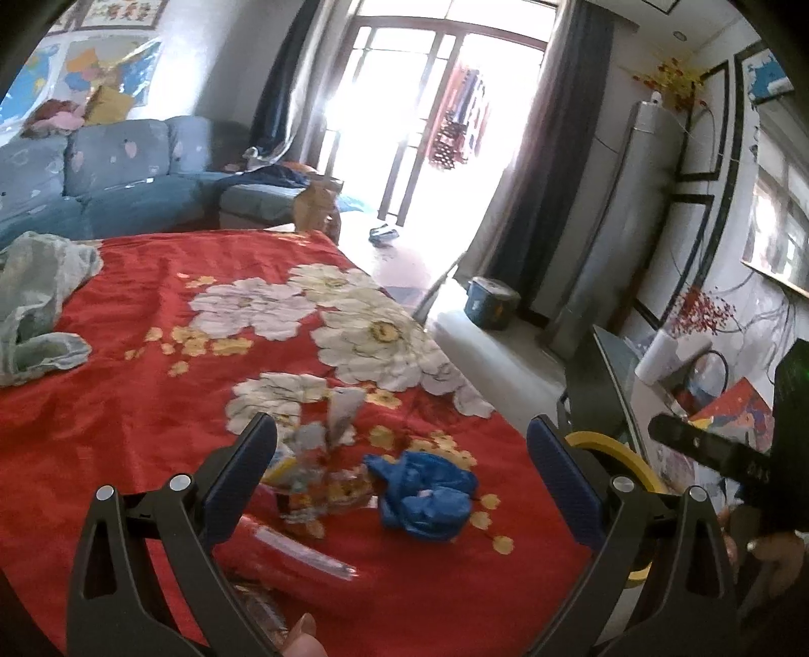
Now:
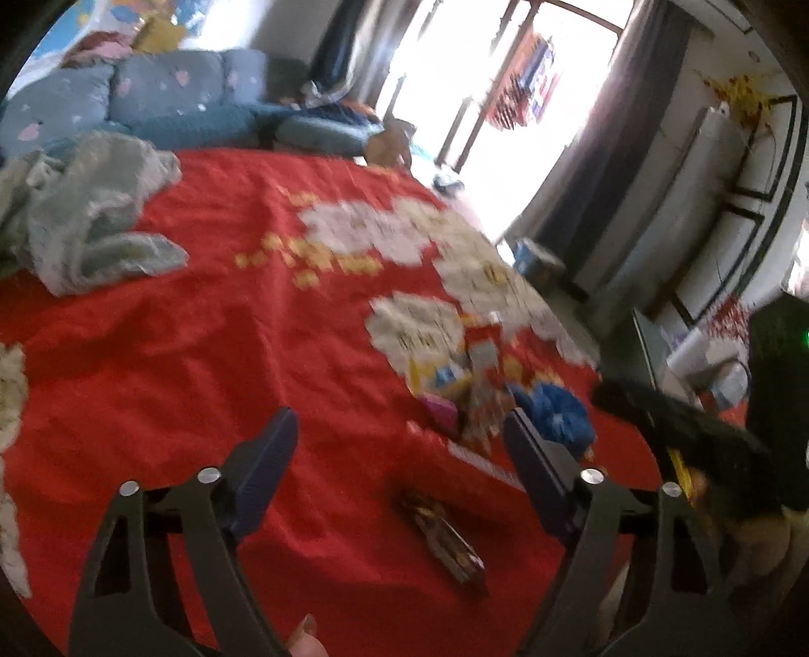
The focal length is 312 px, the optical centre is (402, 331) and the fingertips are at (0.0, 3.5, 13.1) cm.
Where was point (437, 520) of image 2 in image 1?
[250, 597]
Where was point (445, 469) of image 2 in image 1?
[252, 555]
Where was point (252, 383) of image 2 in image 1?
[116, 465]
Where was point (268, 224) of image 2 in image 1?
[155, 316]
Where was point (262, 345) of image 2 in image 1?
[124, 434]
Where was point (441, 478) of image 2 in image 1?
[248, 563]
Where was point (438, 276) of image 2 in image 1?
[314, 346]
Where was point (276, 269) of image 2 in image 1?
[150, 361]
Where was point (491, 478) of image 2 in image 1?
[301, 564]
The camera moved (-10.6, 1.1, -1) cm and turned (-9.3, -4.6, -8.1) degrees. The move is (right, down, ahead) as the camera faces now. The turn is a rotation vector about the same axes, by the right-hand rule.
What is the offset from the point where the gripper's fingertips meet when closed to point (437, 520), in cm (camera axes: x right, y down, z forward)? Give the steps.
Match in image 1: (250, 597)
Lens distortion: too large to triangulate
Depth ≈ 14.2 cm
Right of the camera ≈ 1.8 cm
Down from the camera ≈ 10.0 cm
Offset = (right, down, depth) - fingertips = (1.8, 10.0, 14.2) - (0.0, 3.5, 13.1) = (1.8, 6.5, 1.1) cm
Would closing now pinch that exact spot? no
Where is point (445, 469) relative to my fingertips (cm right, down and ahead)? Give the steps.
Match in image 1: (252, 555)
Lens distortion: too large to triangulate
Depth ≈ 15.2 cm
Right of the camera ≈ 2.3 cm
Down from the camera ≈ 7.3 cm
Offset = (right, down, depth) - fingertips = (2.3, 7.3, 15.2) - (0.0, 3.5, 13.1) = (2.3, 3.8, 2.1) cm
Would closing now pinch that exact spot? no
